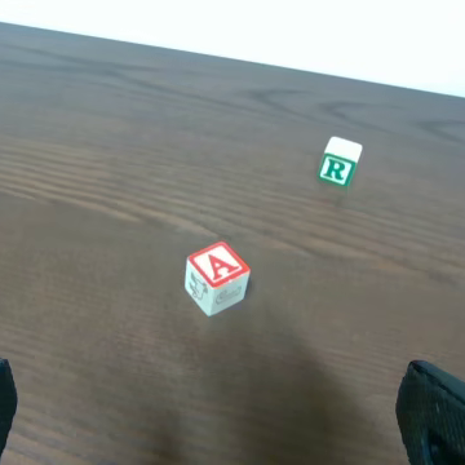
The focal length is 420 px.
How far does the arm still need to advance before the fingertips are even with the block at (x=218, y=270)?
approx. 6.1 inches
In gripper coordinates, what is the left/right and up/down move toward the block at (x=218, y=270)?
0.4 inches to the right, 2.5 inches down
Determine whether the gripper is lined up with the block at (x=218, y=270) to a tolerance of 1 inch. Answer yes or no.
no
